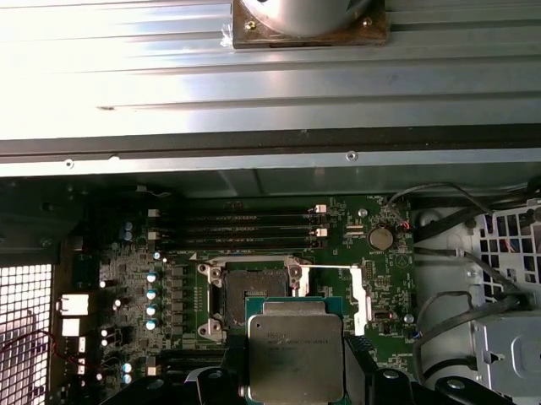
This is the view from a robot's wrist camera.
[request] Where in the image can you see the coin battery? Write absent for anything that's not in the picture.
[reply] (380, 239)
